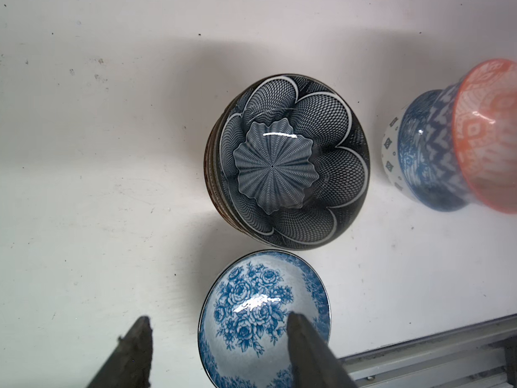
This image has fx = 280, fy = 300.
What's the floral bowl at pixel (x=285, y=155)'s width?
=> 11.6 cm
